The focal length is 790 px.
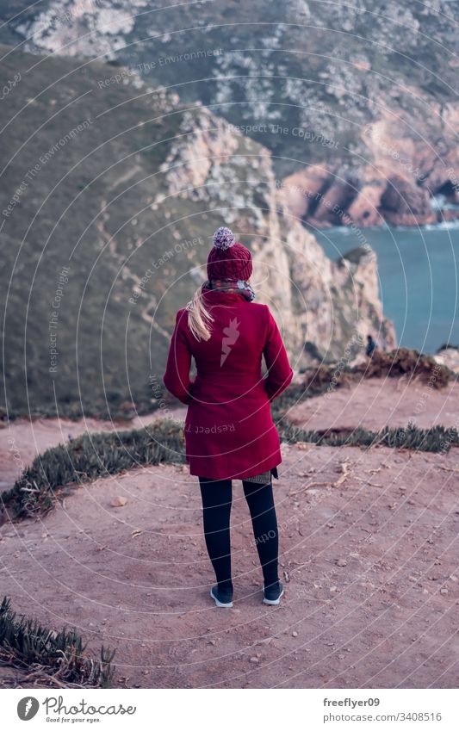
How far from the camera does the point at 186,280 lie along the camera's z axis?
41.1 metres

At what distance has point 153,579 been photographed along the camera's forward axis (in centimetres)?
664

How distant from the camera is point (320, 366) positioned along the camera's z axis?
1630 centimetres

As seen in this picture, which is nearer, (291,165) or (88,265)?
(88,265)

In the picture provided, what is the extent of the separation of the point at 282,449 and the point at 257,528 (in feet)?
12.8

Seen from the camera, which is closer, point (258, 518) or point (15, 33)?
point (258, 518)

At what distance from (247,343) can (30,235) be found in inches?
1380

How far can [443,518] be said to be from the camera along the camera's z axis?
24.8ft

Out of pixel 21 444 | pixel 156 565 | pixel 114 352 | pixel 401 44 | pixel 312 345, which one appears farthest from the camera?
pixel 401 44

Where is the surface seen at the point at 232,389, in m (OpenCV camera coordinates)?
(0.02, 0.17, 5.47)

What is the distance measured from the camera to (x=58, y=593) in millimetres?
6480

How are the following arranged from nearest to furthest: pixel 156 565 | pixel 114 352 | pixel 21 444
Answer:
pixel 156 565
pixel 21 444
pixel 114 352

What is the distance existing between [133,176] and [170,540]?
40.2 meters

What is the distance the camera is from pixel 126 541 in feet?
24.3

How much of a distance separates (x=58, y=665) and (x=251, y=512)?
1690 mm

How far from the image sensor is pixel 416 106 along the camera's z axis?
75.9 m

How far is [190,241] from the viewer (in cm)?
3753

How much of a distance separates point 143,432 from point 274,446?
19.1 ft

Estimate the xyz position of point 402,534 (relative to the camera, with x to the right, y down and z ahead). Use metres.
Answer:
(1.58, 1.54, 7.23)

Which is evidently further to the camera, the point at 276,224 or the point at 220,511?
the point at 276,224

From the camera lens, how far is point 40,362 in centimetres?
3412

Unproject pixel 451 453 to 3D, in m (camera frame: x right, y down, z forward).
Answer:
(2.57, 1.02, 9.16)

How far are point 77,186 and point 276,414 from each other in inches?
1242
